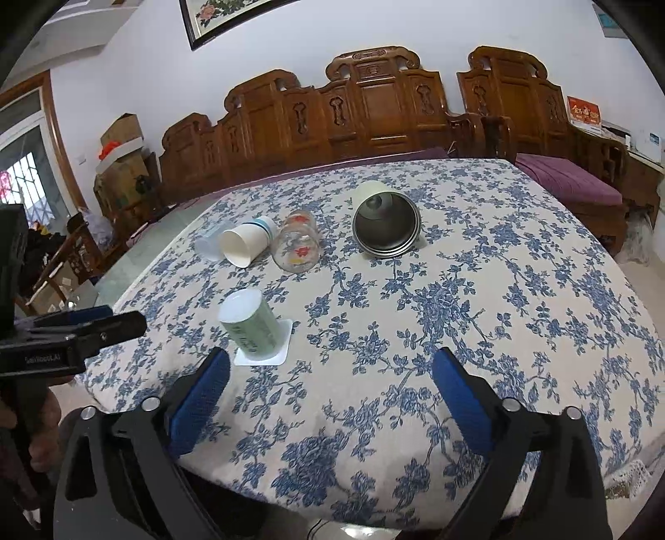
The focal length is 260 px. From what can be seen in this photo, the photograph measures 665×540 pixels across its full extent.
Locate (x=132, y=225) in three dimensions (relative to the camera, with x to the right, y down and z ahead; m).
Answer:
(-1.493, -0.410, 1.473)

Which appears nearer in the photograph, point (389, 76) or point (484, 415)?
point (484, 415)

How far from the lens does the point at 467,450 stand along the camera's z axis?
13.8 cm

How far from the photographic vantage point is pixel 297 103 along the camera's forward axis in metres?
1.232

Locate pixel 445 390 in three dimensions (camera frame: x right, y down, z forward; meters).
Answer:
(0.049, 0.048, 0.096)

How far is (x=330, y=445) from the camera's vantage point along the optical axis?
17.1cm

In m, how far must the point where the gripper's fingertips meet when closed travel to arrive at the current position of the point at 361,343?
0.122

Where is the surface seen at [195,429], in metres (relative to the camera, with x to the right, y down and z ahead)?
(-0.049, 0.055, 0.072)

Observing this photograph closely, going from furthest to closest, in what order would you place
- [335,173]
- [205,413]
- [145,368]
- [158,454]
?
1. [335,173]
2. [145,368]
3. [205,413]
4. [158,454]

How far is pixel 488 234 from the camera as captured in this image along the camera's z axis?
33.0 centimetres

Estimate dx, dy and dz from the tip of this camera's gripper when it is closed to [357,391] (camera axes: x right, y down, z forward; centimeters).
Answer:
(2.2, 5.9, 7.6)

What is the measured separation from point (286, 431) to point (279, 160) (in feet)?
5.015

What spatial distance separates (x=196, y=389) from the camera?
0.263 feet

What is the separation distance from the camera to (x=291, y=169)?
142.4cm

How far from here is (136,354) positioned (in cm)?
29.9

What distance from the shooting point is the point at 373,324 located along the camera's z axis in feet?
0.852

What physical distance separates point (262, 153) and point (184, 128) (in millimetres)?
757

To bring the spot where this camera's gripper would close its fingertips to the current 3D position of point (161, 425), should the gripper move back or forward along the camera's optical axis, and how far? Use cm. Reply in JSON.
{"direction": "back", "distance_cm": 6.8}

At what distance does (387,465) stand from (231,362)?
194mm

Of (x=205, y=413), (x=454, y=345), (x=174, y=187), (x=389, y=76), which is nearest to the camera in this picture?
(x=205, y=413)

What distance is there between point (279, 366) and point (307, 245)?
189 millimetres

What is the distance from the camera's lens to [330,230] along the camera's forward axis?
444 millimetres

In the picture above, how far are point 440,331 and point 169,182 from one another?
7.375 ft

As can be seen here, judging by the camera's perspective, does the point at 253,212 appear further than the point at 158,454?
Yes

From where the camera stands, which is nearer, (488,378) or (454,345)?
(488,378)

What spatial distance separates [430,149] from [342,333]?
1.257m

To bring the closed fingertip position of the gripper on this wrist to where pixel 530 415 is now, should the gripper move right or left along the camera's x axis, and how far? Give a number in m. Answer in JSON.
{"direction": "right", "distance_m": 0.066}
